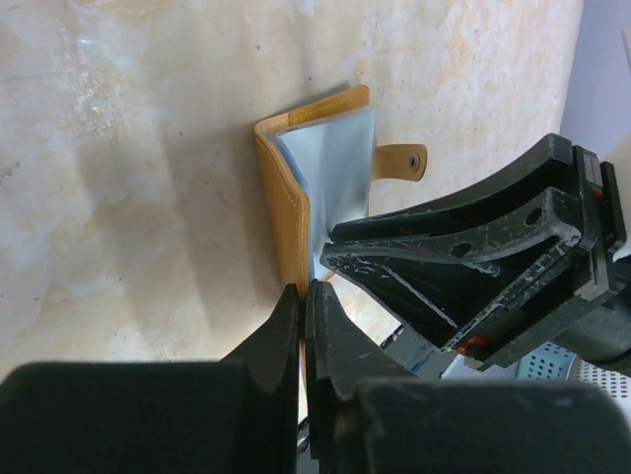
[INFO] sensor-to-pixel (156, 141) distance: 6 in
[INFO] sensor-to-pixel (386, 77) distance: 10 in
[INFO] sensor-to-pixel (430, 57) distance: 11 in
